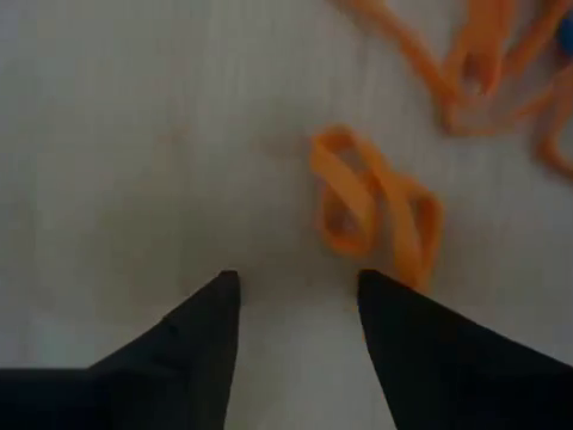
The depth of point (168,133) is 10.2 centimeters.
From the viewpoint of this photo, point (156,102) is 10.1 centimeters away.
Point (509,216) lies at roughly 11.0 centimeters from the camera.
